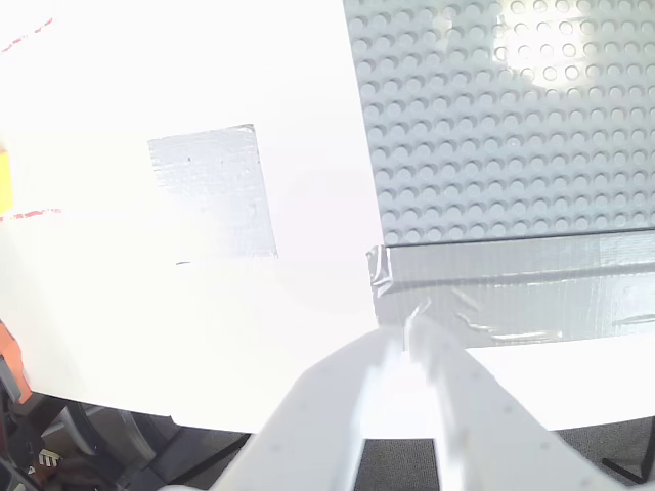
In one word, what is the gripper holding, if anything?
Nothing
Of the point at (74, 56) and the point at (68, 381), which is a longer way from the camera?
The point at (68, 381) is the more distant one.
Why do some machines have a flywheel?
A flywheel stores rotational energy and helps keep the machine's speed steady.
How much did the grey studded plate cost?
Can't tell from the photo.
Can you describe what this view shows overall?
A bright white surface holds a grey studded baseplate at the upper right, with a strip of silver tape along its lower edge. A separate square of silver tape lies to the left, and a pale, washed-out gripper reaches in from the bottom. Bits of yellow and orange show at the left edge, with dark floor and some black items below the white surface.
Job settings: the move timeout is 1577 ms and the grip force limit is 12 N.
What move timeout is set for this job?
1577 ms
